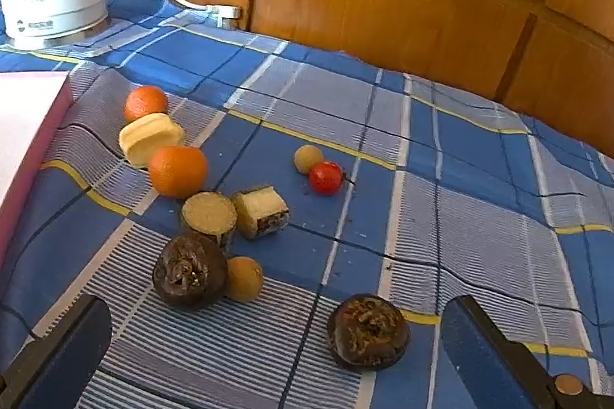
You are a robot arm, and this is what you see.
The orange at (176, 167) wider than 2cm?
Yep.
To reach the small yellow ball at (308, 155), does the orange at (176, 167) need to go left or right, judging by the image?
right
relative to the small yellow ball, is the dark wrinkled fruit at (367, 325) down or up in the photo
down
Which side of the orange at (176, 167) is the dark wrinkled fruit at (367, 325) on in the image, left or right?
right
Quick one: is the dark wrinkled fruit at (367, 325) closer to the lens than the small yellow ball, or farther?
closer
